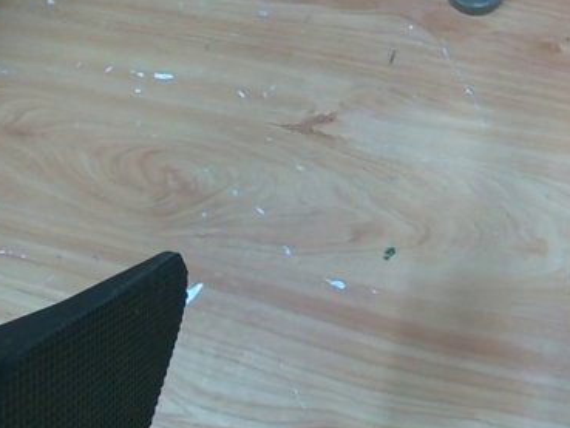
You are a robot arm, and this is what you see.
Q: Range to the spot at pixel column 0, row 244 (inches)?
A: It's 12.7 in away.
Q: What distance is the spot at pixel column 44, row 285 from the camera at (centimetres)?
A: Looks like 31.4 cm.
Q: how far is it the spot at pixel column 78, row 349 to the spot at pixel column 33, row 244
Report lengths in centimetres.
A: It comes to 22.2 cm.
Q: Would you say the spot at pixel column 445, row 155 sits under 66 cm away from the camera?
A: yep
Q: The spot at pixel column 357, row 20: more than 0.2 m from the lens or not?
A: yep
